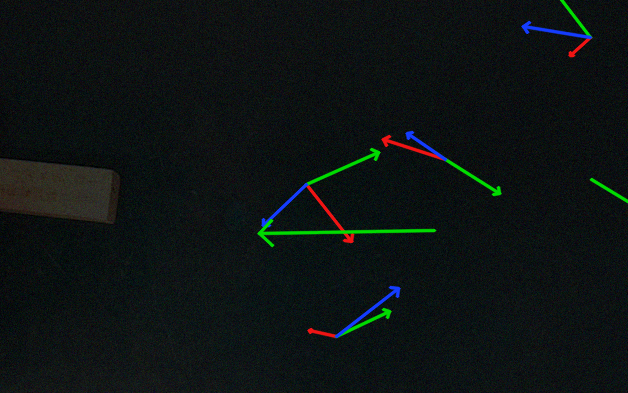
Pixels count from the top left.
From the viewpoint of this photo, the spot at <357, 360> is 279 millimetres away.
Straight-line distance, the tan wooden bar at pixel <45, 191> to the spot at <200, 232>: 84 millimetres.
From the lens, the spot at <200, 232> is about 283 millimetres away.
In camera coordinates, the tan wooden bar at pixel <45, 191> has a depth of 262 millimetres.
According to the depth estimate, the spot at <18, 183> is 261 millimetres from the camera.
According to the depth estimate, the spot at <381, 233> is 295 millimetres from the camera.
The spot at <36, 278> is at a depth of 265 millimetres.
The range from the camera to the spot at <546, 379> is 290 millimetres.
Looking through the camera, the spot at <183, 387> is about 264 millimetres away.
